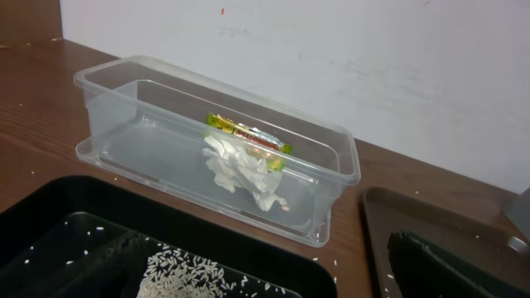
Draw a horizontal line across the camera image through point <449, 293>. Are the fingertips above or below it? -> above
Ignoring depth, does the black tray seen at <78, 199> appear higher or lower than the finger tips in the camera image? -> higher
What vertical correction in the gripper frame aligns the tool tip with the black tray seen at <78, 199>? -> 0.085 m down
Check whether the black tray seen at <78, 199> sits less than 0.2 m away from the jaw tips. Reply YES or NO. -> NO
